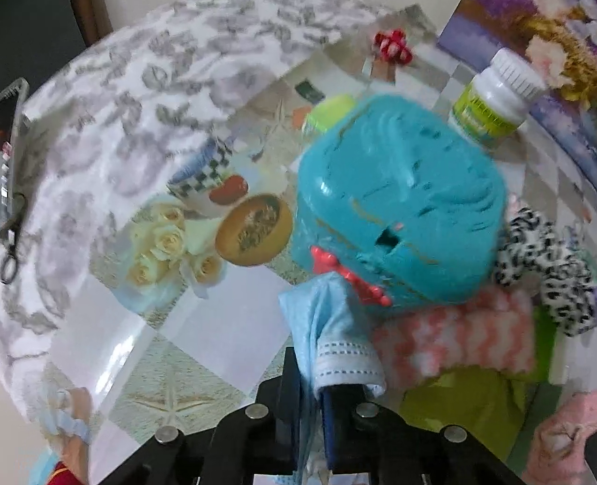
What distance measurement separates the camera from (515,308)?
4.54 inches

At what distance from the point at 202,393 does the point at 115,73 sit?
327mm

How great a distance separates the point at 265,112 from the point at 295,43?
0.454 feet

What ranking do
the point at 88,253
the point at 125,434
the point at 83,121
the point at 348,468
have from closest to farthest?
the point at 348,468 → the point at 125,434 → the point at 88,253 → the point at 83,121

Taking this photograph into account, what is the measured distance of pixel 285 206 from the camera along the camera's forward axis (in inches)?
7.17

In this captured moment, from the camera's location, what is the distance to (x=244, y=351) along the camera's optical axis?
0.146m

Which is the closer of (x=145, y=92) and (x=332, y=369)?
(x=332, y=369)

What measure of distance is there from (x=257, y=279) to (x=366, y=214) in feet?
0.299

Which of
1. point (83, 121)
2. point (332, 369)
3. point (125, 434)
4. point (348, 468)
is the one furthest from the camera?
point (83, 121)

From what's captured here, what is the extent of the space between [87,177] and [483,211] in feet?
0.830

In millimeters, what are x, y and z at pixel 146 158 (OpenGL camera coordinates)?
(-112, 66, -187)

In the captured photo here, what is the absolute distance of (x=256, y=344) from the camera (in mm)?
148

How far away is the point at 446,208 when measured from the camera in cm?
9.1

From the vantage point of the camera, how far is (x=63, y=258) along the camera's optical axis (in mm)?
153

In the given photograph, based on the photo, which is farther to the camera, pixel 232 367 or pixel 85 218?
pixel 85 218

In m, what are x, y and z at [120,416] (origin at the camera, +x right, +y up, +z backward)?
(-0.106, -0.097, -0.121)

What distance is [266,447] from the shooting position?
0.202 ft

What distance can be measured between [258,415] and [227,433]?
0.011 m

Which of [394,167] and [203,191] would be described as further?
[203,191]

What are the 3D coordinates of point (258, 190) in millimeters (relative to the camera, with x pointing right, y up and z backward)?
(-26, 34, -183)

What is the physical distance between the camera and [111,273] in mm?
147

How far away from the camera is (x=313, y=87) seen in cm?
22.6

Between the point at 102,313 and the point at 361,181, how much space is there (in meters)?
0.157
